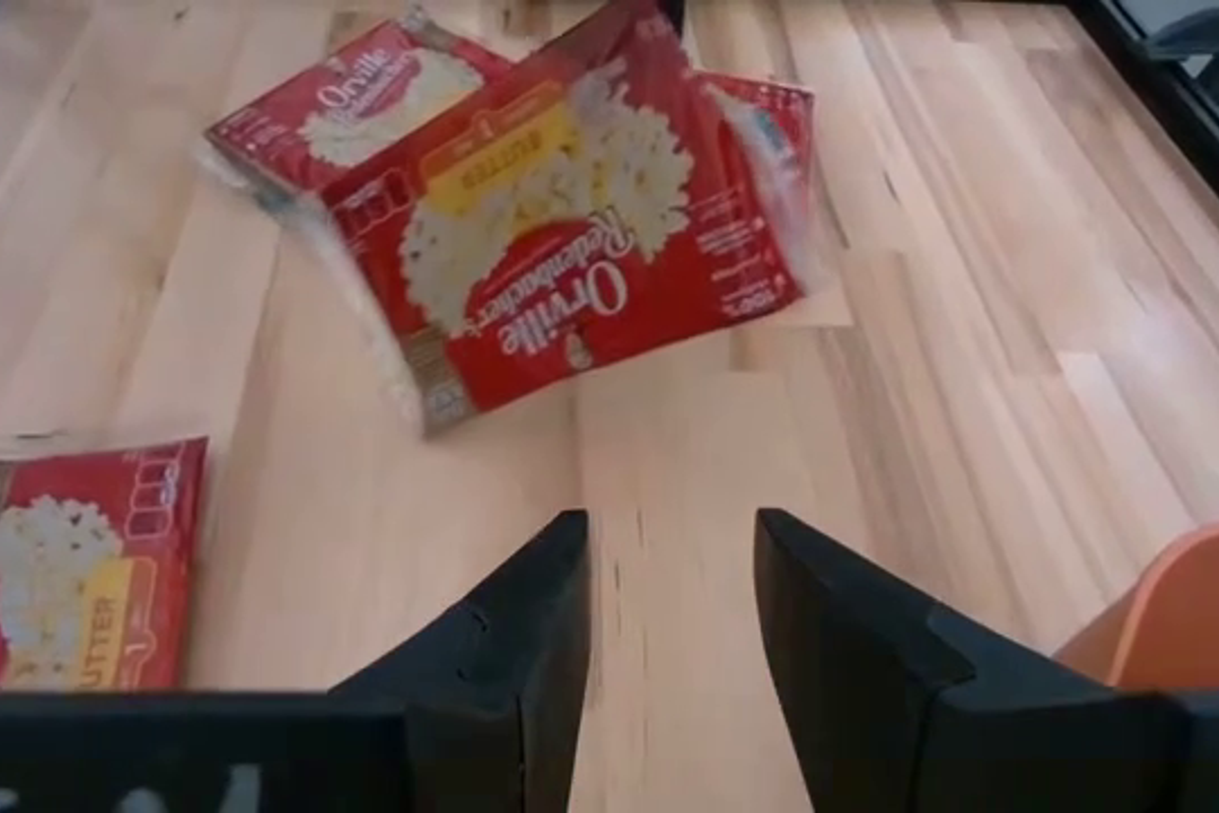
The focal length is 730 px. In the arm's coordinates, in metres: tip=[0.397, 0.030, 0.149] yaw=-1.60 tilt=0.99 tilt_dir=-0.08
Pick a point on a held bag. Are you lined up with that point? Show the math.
Held bag: pixel (549, 238)
Going straight down, the gripper lands at: (610, 752)
Offset right in the picture ≈ -0.028 m
Offset up in the picture ≈ 0.143 m
Picture right, in the arm's axes = (cos(yaw), sin(yaw)) = (cos(-1.60), sin(-1.60)) = (-0.029, -1.000)
Picture up, in the arm's axes = (-sin(yaw), cos(yaw)) = (1.000, -0.029)
Move = offset right × picture right + offset up × picture up = -0.028 × (-0.029, -1.000) + 0.143 × (1.000, -0.029) = (0.144, 0.024) m
Target = tip + move = (0.397, 0.030) + (0.144, 0.024) = (0.541, 0.054) m
Length of the move = √(0.144² + 0.024²) = 0.146 m
Lined up (within 0.02 m)? 0.146 ≥ 0.02, so no
